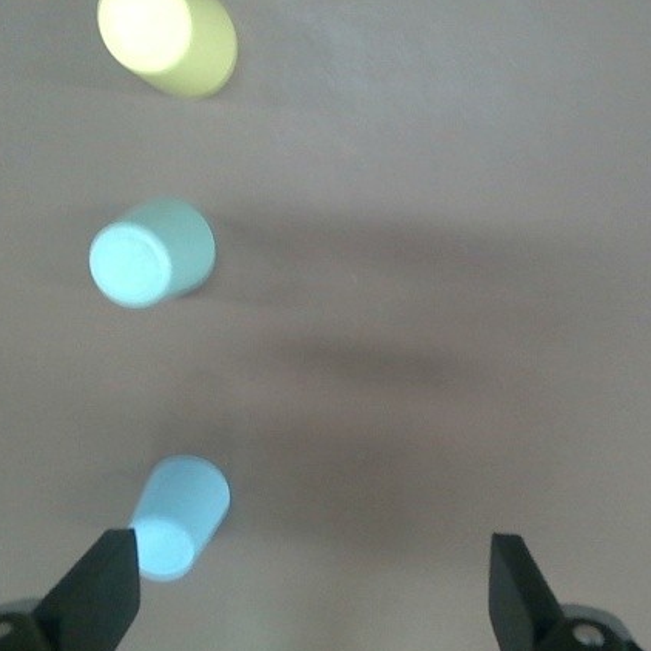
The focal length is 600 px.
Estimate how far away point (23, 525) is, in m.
0.560
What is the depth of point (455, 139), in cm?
44.7
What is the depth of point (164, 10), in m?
0.349
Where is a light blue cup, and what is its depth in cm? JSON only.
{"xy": [151, 256], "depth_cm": 39.1}
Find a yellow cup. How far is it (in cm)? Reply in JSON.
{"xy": [165, 30], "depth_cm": 35.3}
